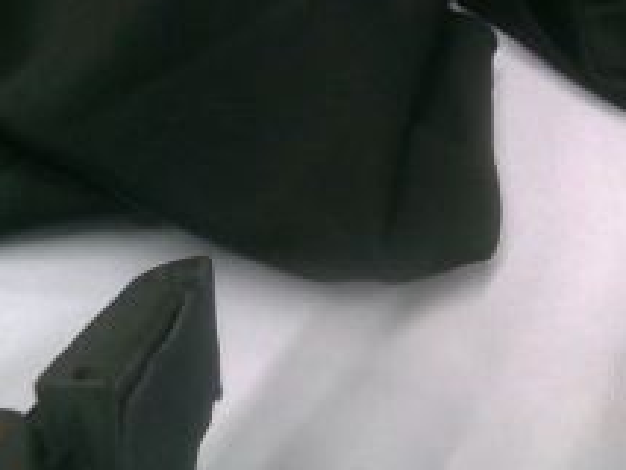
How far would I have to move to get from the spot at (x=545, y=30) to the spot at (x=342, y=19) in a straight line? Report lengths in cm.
approximately 7.2 cm
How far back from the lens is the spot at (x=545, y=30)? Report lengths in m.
approximately 0.193 m
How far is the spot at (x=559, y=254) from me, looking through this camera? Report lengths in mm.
approximately 155 mm
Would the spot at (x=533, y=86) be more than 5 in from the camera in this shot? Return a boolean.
true
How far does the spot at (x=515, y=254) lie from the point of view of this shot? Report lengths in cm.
approximately 15.4 cm
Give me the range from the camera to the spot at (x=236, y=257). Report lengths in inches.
approximately 5.9 in
